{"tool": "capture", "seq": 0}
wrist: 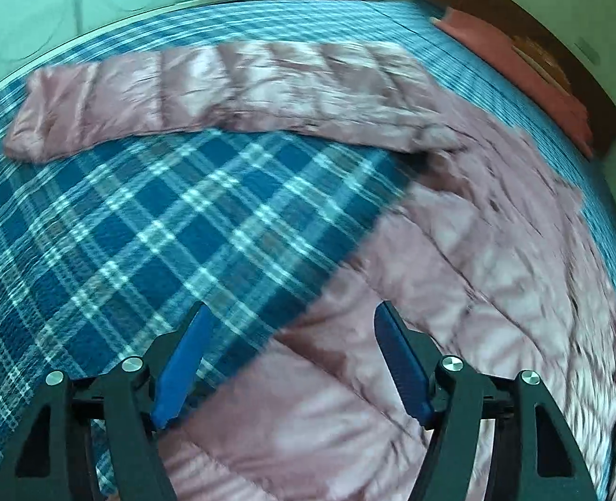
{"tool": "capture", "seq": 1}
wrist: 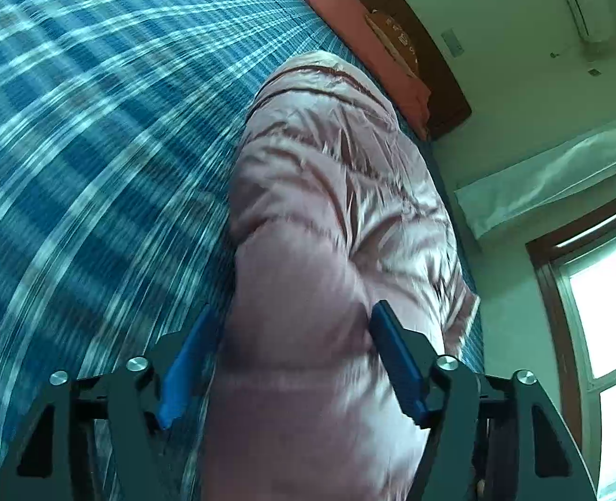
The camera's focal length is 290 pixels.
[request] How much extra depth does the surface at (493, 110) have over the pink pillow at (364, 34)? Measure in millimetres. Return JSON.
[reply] {"value_mm": 615}
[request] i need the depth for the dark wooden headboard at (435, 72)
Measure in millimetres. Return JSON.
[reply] {"value_mm": 1460}
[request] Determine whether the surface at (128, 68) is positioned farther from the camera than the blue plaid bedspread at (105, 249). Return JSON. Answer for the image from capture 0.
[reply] {"value": true}
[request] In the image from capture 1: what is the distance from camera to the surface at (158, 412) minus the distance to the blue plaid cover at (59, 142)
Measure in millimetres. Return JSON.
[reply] {"value_mm": -51}
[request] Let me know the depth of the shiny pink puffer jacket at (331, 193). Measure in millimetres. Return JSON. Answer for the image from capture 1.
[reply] {"value_mm": 149}
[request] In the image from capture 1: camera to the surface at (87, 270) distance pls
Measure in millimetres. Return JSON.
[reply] {"value_mm": 114}
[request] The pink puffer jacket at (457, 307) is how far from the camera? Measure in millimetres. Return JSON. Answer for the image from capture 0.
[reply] {"value_mm": 193}
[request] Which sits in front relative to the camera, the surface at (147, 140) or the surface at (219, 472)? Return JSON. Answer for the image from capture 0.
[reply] {"value": "surface at (219, 472)"}
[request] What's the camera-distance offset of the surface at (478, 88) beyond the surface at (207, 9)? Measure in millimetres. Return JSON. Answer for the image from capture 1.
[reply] {"value_mm": 1275}
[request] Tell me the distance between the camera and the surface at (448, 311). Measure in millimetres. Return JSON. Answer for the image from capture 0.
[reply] {"value_mm": 189}
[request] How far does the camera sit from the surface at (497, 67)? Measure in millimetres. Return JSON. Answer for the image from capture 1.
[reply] {"value_mm": 1398}
